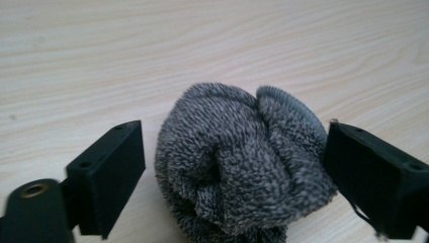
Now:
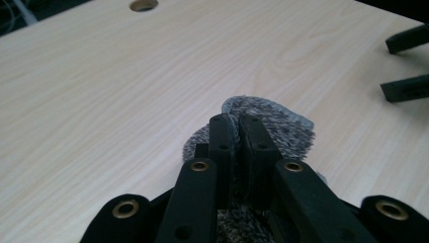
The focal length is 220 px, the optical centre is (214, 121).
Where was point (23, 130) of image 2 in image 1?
[225, 9]
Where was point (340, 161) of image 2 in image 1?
out of view
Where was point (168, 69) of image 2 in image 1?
[339, 12]
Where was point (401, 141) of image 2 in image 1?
out of view
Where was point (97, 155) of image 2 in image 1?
[289, 49]
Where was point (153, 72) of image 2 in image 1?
[326, 10]
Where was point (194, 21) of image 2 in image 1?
out of view
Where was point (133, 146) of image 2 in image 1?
[318, 54]
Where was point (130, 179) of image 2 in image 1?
[319, 75]
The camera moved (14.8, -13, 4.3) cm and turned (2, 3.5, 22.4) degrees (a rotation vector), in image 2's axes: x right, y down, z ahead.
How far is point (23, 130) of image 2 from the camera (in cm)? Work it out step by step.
Same point in image 1: (225, 9)
Lens distortion: small
Without the rotation = (225, 9) rotated by (-2, -3.5, -22.4) degrees = (170, 25)
Disparity in x = 170 - 23 = 147 px
Pixels from centre = 170 - 214 = -44 px
Depth = (focal length * move right - pixels from centre * move ahead) / disparity = (220 * 14.8 - (-44) * 4.3) / 147 = (3256 - (-189.2)) / 147 = 3445.2 / 147 = 23.4 cm
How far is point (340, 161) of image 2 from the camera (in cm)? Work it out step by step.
Same point in image 1: out of view, so can't triangulate
Depth: about 20.2 cm
